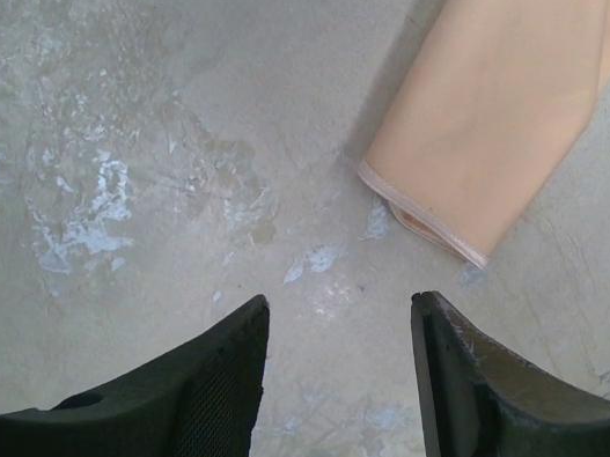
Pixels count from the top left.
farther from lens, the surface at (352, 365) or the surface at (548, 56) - The surface at (352, 365).
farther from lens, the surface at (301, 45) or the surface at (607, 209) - The surface at (607, 209).
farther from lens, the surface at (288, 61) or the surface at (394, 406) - The surface at (394, 406).
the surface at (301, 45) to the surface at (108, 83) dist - 9 cm.
